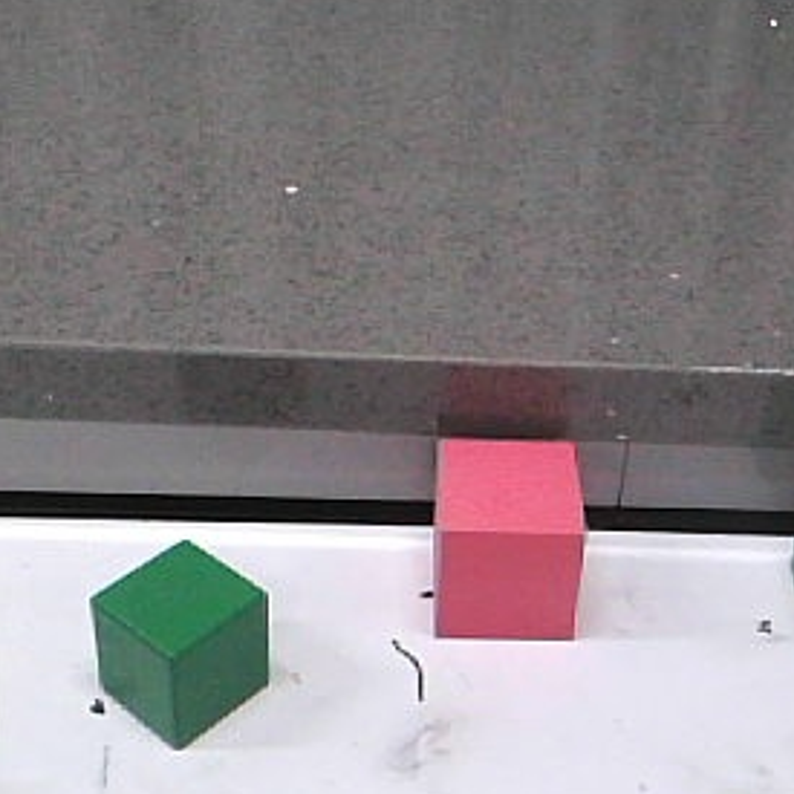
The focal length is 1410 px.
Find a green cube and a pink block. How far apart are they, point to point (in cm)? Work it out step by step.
Green cube: at (183, 625), depth ~ 52.9 cm
Pink block: at (512, 503), depth ~ 57.9 cm
Offset across the image ~ 13.1 cm
Depth offset = 57.9 - 52.9 = 5.0 cm
Distance = sqrt(offset across the image**2 + depth offset**2) = sqrt(13.1**2 + 5.0**2) = 14.0 cm
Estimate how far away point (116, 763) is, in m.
0.534
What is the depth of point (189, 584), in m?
0.546
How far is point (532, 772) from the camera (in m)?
0.540
